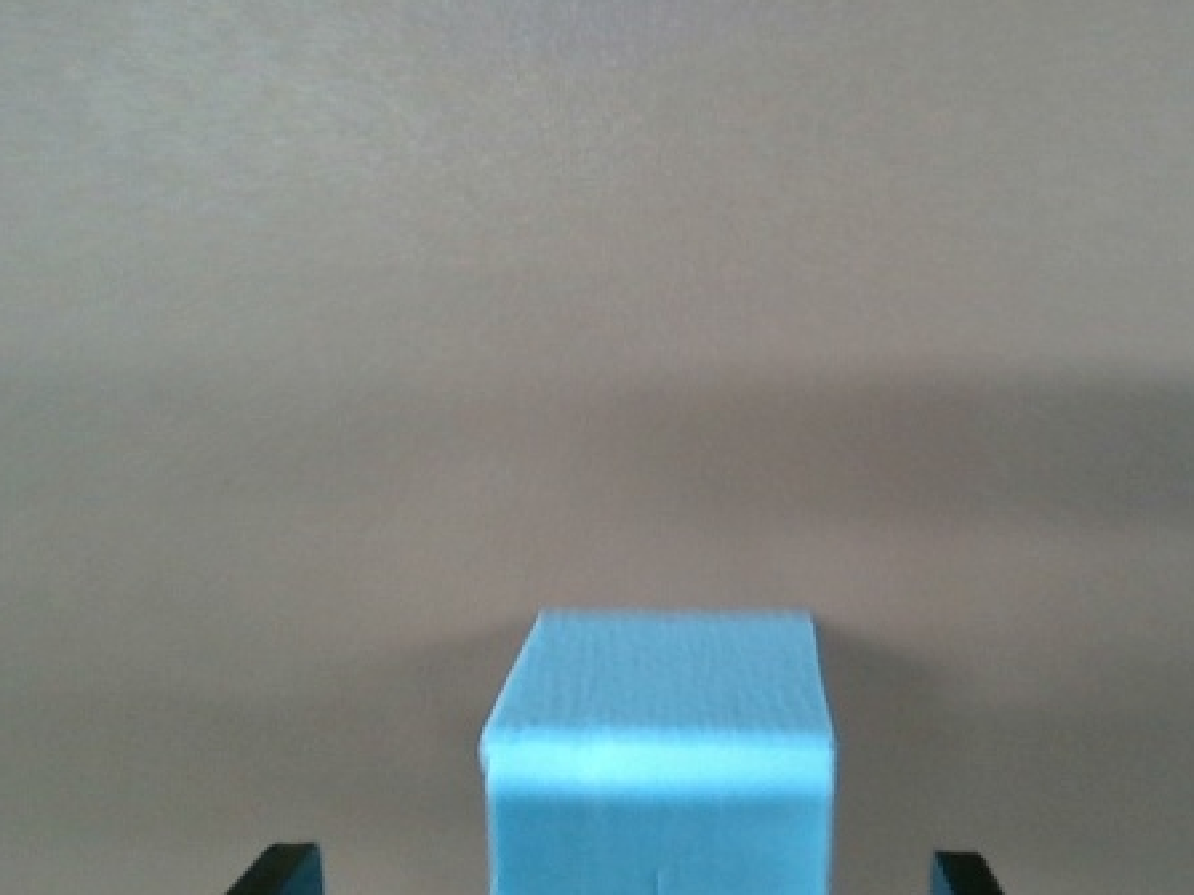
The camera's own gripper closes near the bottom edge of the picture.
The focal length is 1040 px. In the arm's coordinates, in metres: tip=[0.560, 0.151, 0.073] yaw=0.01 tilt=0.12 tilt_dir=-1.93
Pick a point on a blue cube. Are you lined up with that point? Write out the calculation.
Blue cube: pixel (659, 869)
Going straight down, the gripper lands at: (637, 874)
Offset right in the picture ~ 0.003 m
Offset up in the picture ~ 0.002 m
Picture right, in the arm's axes = (cos(yaw), sin(yaw)) = (cos(0.01), sin(0.01)) = (1.000, 0.010)
Picture up, in the arm's axes = (-sin(yaw), cos(yaw)) = (-0.010, 1.000)
Move = offset right * picture right + offset up * picture up = 0.003 * (1.000, 0.010) + 0.002 * (-0.010, 1.000) = (0.003, 0.002) m
Goal = tip + move = (0.560, 0.151) + (0.003, 0.002) = (0.563, 0.153) m
Distance to move = sqrt(0.003**2 + 0.002**2) = 0.004 m
Lined up (within 0.02 m)? 0.004 < 0.02, so yes
